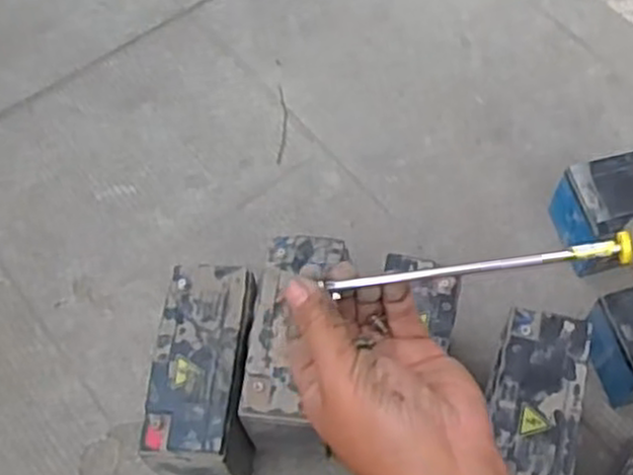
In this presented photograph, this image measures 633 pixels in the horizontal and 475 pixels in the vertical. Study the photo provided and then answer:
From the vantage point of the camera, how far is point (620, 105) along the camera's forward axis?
1.027m

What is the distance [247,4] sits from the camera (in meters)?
1.139

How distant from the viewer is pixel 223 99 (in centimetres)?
105.9

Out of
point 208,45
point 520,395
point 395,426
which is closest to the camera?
point 395,426

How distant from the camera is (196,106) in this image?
105.6cm

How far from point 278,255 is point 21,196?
1.389ft

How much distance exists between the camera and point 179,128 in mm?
1040

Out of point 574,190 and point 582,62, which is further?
point 582,62

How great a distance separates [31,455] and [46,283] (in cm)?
20.5

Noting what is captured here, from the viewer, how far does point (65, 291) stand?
0.926 meters

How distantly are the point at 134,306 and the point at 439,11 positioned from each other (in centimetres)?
61.2

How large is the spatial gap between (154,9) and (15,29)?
200 millimetres

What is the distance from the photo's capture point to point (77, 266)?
3.088 ft

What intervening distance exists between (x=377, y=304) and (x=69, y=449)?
1.799 ft

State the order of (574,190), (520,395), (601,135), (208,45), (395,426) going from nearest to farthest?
1. (395,426)
2. (520,395)
3. (574,190)
4. (601,135)
5. (208,45)

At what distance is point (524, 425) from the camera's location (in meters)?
0.645

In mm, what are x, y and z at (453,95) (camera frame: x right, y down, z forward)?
(188, -194, 1051)

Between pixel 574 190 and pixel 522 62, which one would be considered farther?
pixel 522 62

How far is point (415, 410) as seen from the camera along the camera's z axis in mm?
335

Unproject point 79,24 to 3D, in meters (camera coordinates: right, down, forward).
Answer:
(-0.340, -0.306, 1.148)

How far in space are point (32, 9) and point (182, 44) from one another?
0.243m

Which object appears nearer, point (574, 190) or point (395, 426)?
point (395, 426)

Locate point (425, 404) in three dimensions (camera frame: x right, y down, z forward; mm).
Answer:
(49, 75, 338)
